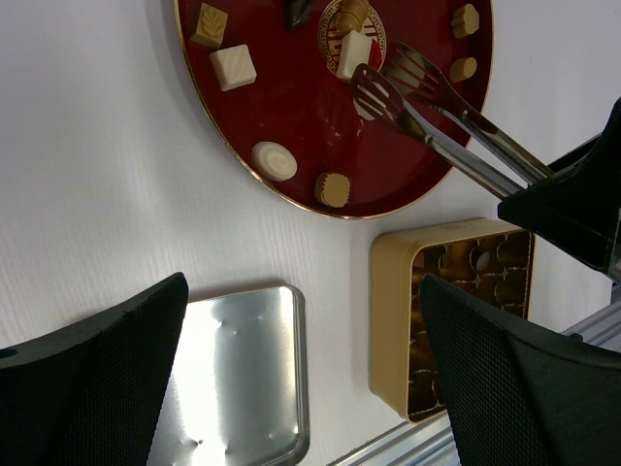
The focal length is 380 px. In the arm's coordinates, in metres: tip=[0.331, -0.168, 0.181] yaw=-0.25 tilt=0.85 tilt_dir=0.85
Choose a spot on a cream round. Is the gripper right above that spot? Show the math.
Cream round: at (274, 160)
Going straight down, the gripper lands at: (204, 231)
Offset right in the picture ≈ 0.051 m
Offset up in the picture ≈ 0.054 m
Picture right, in the arm's axes = (cos(yaw), sin(yaw)) = (cos(-0.25), sin(-0.25)) = (0.969, -0.247)
Picture up, in the arm's axes = (-sin(yaw), cos(yaw)) = (0.247, 0.969)
Move = offset right · picture right + offset up · picture up = 0.051 · (0.969, -0.247) + 0.054 · (0.247, 0.969) = (0.063, 0.040) m
New position = tip + move = (0.331, -0.168) + (0.063, 0.040) = (0.394, -0.128) m
Distance to move = √(0.063² + 0.040²) = 0.075 m
Lined up (within 0.02 m)? 0.075 ≥ 0.02, so no
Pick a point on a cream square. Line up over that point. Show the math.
Cream square: at (234, 66)
Going straight down, the gripper lands at: (204, 231)
Offset right in the picture ≈ 0.020 m
Offset up in the picture ≈ 0.119 m
Picture right, in the arm's axes = (cos(yaw), sin(yaw)) = (cos(-0.25), sin(-0.25)) = (0.969, -0.247)
Picture up, in the arm's axes = (-sin(yaw), cos(yaw)) = (0.247, 0.969)
Move = offset right · picture right + offset up · picture up = 0.020 · (0.969, -0.247) + 0.119 · (0.247, 0.969) = (0.049, 0.110) m
New position = tip + move = (0.331, -0.168) + (0.049, 0.110) = (0.380, -0.058) m
Distance to move = √(0.049² + 0.110²) = 0.120 m
Lined up already (within 0.02 m)? 0.120 ≥ 0.02, so no
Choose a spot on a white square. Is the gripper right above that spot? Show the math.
White square: at (353, 53)
Going straight down, the gripper lands at: (204, 231)
Offset right in the picture ≈ 0.119 m
Offset up in the picture ≈ 0.141 m
Picture right, in the arm's axes = (cos(yaw), sin(yaw)) = (cos(-0.25), sin(-0.25)) = (0.969, -0.247)
Picture up, in the arm's axes = (-sin(yaw), cos(yaw)) = (0.247, 0.969)
Move = offset right · picture right + offset up · picture up = 0.119 · (0.969, -0.247) + 0.141 · (0.247, 0.969) = (0.150, 0.107) m
New position = tip + move = (0.331, -0.168) + (0.150, 0.107) = (0.481, -0.061) m
Distance to move = √(0.150² + 0.107²) = 0.184 m
Lined up (within 0.02 m)? 0.184 ≥ 0.02, so no
